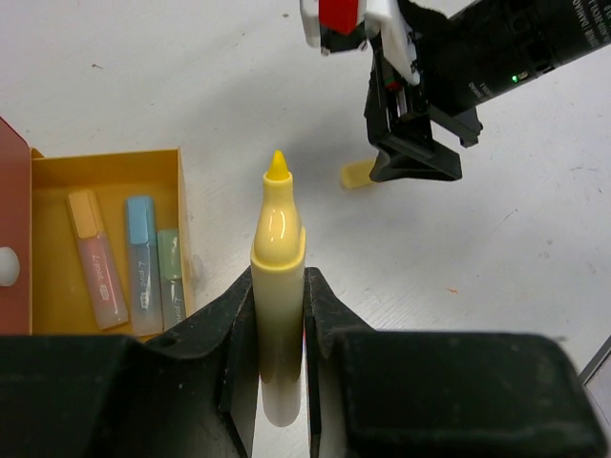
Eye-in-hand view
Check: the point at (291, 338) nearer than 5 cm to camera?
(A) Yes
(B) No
B
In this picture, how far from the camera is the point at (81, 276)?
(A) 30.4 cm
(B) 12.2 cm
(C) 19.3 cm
A
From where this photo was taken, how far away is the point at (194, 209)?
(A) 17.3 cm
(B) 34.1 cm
B
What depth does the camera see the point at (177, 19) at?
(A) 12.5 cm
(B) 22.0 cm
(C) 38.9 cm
C
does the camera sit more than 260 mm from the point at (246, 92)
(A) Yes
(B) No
A
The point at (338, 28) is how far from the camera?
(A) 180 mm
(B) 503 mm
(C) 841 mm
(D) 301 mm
A
